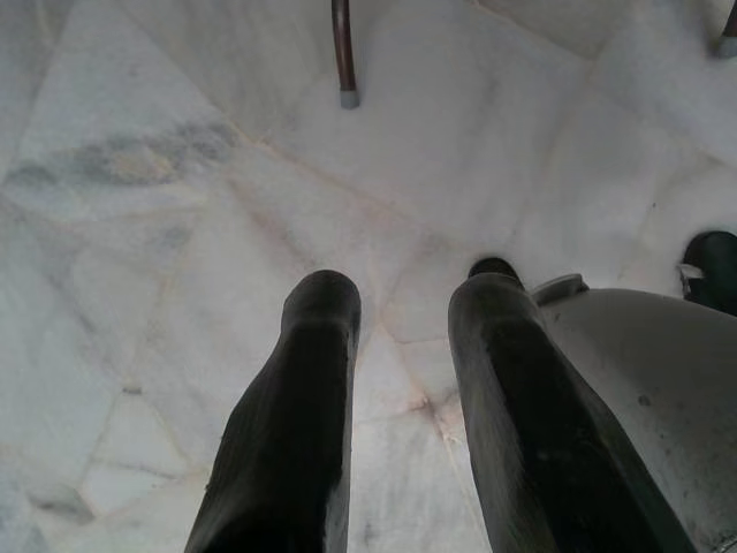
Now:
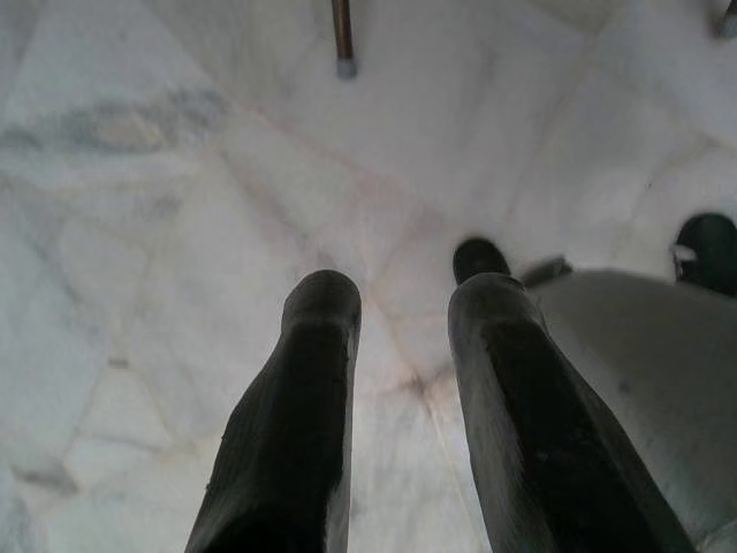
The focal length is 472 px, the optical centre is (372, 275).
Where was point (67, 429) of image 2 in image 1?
[82, 457]
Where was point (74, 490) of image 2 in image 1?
[90, 518]
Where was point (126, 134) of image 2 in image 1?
[136, 167]
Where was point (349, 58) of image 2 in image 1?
[352, 89]
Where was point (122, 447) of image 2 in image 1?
[137, 474]
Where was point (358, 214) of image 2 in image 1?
[365, 240]
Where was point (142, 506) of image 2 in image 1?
[157, 533]
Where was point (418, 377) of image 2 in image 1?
[428, 399]
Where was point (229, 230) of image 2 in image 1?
[238, 259]
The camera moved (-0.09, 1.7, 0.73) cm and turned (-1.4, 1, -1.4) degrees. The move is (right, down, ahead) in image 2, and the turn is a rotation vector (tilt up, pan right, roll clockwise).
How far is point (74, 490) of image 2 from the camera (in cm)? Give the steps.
Match in image 1: (90, 518)
Lens distortion: small
Without the rotation = (90, 518) rotated by (1.4, -1, 1.4) degrees = (76, 499)
Shift in y = 499 - 490 = 9 px, too small to triangulate
Estimated depth: about 70.7 cm
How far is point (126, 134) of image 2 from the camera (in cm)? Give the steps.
Match in image 1: (136, 167)
Lens distortion: small
Without the rotation = (136, 167) rotated by (1.4, -1, 1.4) degrees = (127, 148)
Shift in y = 148 - 134 = 14 px
Pixels from centre = 148 - 275 = -127 px
Depth = (focal length * move down - pixels from centre * move ahead) / shift = (472 * 1.7 - (-127) * 0.73) / 14 = (802.4 - (-92.71)) / 14 = 895.11 / 14 = 63.9 cm
